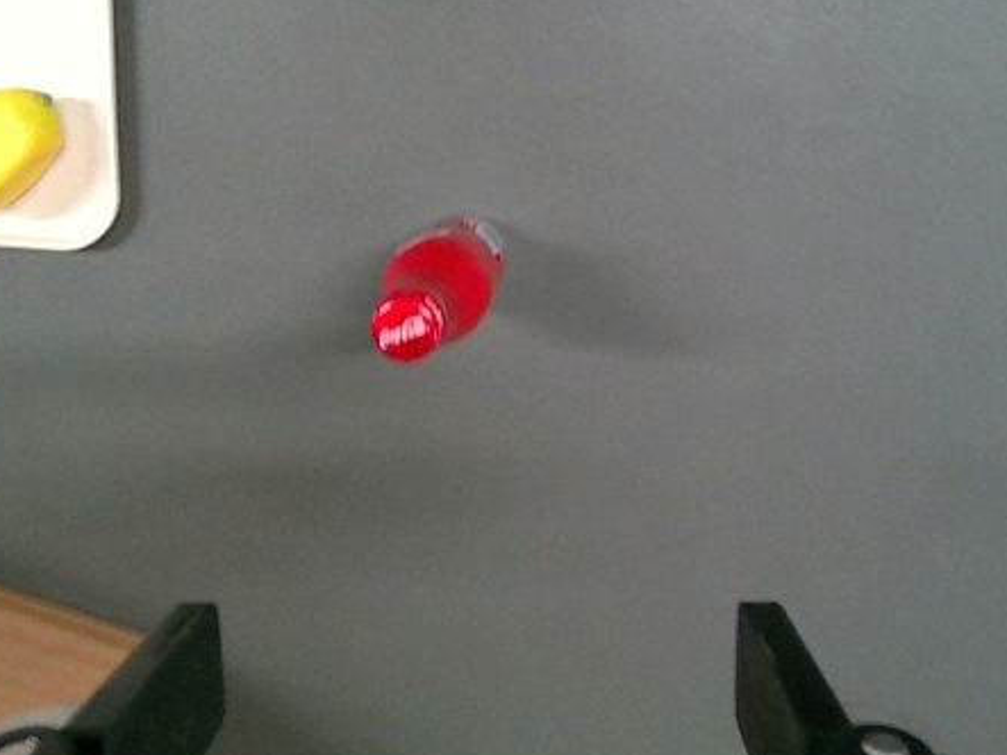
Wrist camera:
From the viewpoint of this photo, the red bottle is 35.7 centimetres away.
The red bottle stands 18.3 centimetres high.
